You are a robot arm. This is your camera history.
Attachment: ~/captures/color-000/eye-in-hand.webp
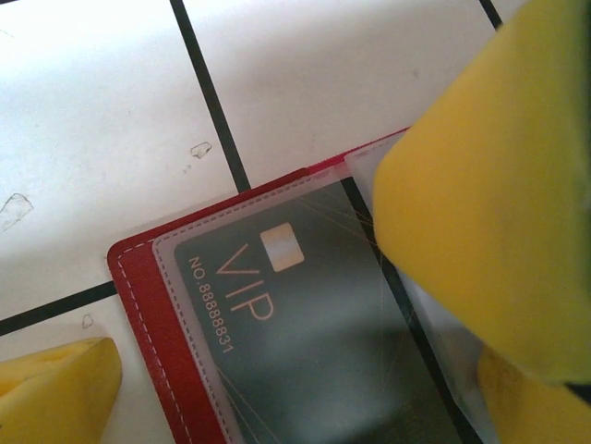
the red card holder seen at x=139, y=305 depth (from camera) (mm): 90
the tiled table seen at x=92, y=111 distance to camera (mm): 110
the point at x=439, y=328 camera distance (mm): 94
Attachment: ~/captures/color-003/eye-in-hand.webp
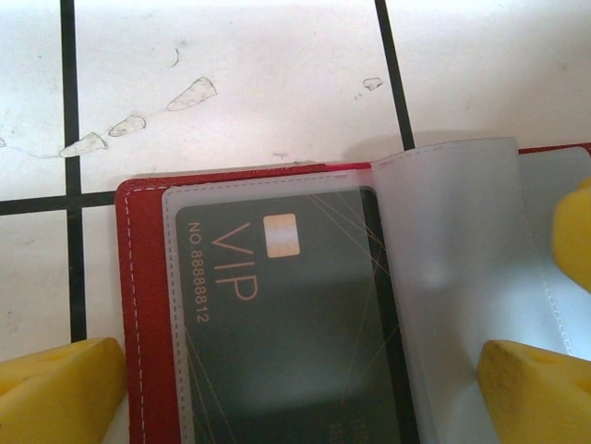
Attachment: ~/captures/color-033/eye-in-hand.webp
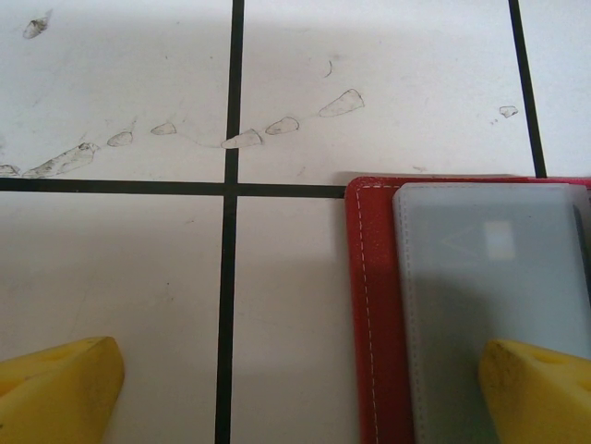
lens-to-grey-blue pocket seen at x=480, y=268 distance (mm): 100
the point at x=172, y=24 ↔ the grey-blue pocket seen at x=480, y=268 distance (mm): 121
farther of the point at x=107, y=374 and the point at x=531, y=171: point at x=531, y=171
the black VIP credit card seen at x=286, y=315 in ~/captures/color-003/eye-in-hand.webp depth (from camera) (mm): 91
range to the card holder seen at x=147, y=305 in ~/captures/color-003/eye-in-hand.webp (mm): 90
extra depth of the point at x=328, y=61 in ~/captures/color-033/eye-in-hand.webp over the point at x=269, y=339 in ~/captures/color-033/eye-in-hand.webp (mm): 20
